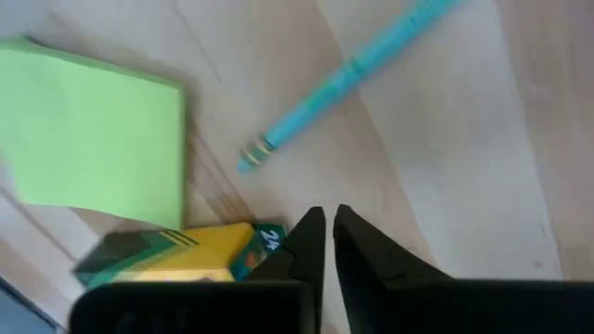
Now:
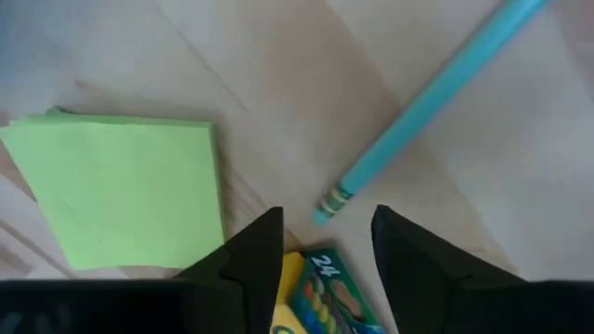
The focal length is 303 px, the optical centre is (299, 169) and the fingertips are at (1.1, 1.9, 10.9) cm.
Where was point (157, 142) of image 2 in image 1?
[125, 93]
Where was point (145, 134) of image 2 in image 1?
[114, 83]
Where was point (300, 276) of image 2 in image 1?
[245, 246]
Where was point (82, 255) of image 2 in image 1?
[33, 189]
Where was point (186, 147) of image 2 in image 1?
[153, 105]
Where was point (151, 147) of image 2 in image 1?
[118, 98]
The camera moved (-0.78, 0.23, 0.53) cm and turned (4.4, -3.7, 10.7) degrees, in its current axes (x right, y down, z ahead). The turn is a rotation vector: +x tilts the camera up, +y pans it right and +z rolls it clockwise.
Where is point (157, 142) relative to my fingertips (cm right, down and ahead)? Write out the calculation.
Same point in image 1: (125, 93)
Lens distortion: small
With the camera's turn undone = (125, 93) rotated by (-4.4, 3.7, -10.7) degrees = (144, 149)
Disparity in x = 144 - 157 = -13 px
Pixels from centre = 144 - 299 = -155 px
Depth = (focal length × move right - pixels from centre × move ahead) / disparity = (303 × (-0.78) - (-155) × 0.53) / (-13) = (-236.34 - (-82.15)) / (-13) = -154.19 / (-13) = 11.9 cm
Right of the camera = (x - centre x) × depth / focal length = (157 - 299) × 11.9 / 303 = -5.6 cm
Down from the camera = (y - centre y) × depth / focal length = (142 - 169) × 11.9 / 303 = -1.1 cm
From the fingertips = (right, down, depth) - fingertips = (-5.6, -1.1, 11.9) - (1.1, 1.9, 10.9) = (-6.7, -3.0, 1.0) cm
Is that point where the fingertips would close? no
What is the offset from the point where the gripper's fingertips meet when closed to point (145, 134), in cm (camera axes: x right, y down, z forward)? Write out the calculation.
Same point in image 1: (114, 83)
Lens distortion: small
With the camera's turn undone = (114, 83) rotated by (-4.4, 3.7, -10.7) degrees = (132, 142)
Disparity in x = 132 - 145 = -13 px
Pixels from centre = 132 - 299 = -167 px
Depth = (focal length × move right - pixels from centre × move ahead) / disparity = (303 × (-0.78) - (-167) × 0.53) / (-13) = (-236.34 - (-88.51)) / (-13) = -147.83 / (-13) = 11.4 cm
Right of the camera = (x - centre x) × depth / focal length = (145 - 299) × 11.4 / 303 = -5.8 cm
Down from the camera = (y - centre y) × depth / focal length = (134 - 169) × 11.4 / 303 = -1.3 cm
From the fingertips = (right, down, depth) - fingertips = (-5.8, -1.3, 11.4) - (1.1, 1.9, 10.9) = (-6.9, -3.2, 0.5) cm
Is that point where the fingertips would close? no
